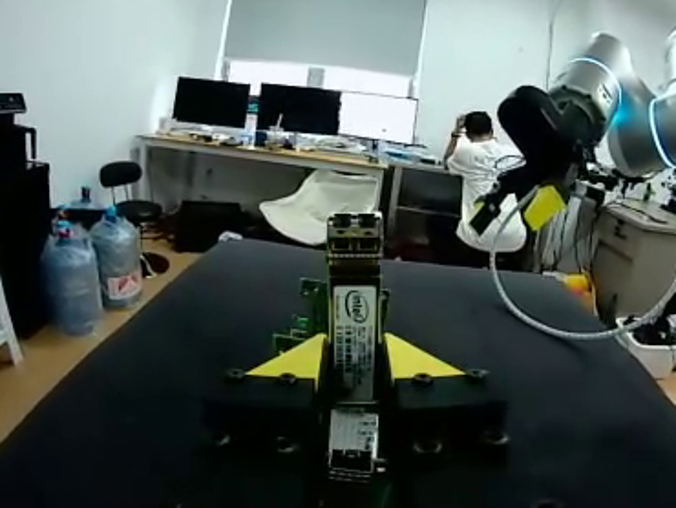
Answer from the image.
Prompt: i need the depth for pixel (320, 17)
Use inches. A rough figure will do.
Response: 104 inches

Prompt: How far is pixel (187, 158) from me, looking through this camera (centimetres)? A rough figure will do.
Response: 307 centimetres

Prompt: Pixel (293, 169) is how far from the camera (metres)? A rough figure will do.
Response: 2.96 metres

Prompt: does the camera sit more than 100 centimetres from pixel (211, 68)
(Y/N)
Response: Y

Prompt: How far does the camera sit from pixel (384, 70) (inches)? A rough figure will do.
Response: 107 inches

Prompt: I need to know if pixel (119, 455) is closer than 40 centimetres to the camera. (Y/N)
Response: Y

